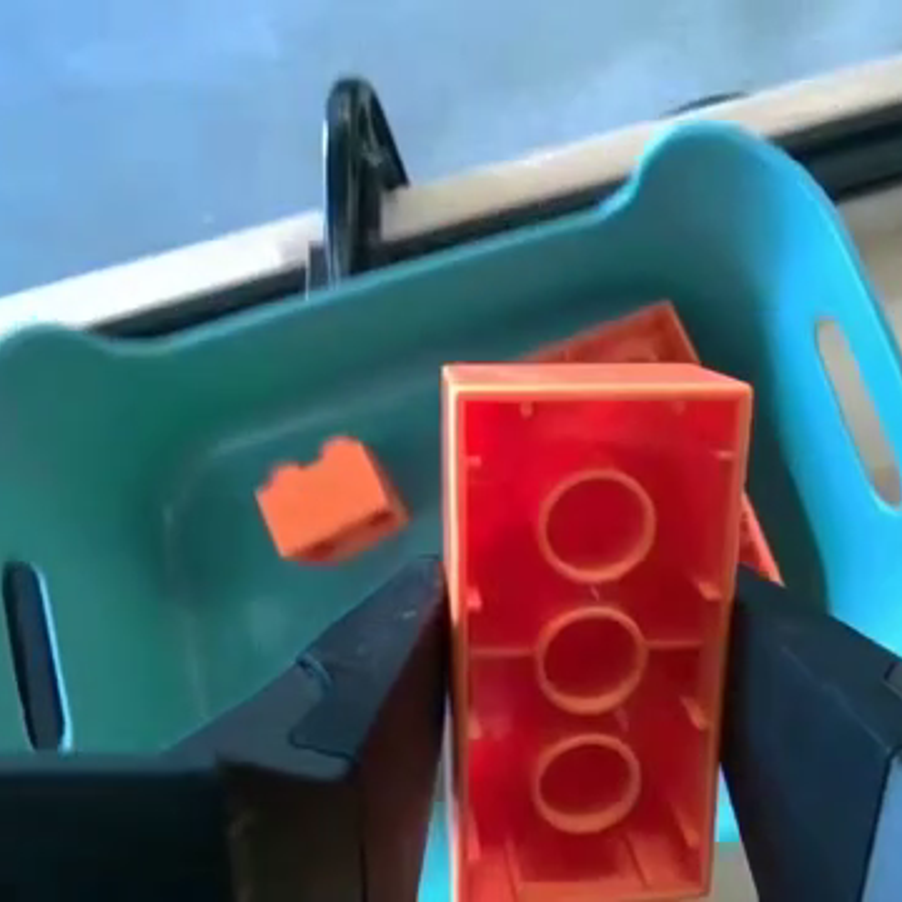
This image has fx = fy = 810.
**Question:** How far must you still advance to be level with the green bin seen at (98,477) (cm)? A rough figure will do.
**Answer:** Around 12 cm to go.

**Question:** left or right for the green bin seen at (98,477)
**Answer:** Hmm, left.

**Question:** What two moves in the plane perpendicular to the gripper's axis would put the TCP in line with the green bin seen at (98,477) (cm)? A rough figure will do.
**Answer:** Move 13 cm to the left and 3 cm down.

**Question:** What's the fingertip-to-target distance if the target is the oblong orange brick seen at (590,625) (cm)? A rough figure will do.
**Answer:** 3 cm, roughly.

